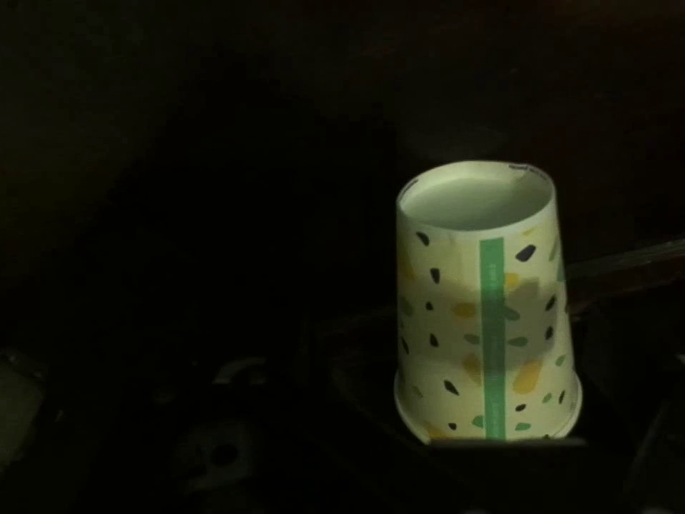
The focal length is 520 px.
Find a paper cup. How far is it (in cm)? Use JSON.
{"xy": [486, 384], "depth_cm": 22.1}
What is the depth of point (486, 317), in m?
0.203
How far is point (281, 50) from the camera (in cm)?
19.8
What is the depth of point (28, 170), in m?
0.244
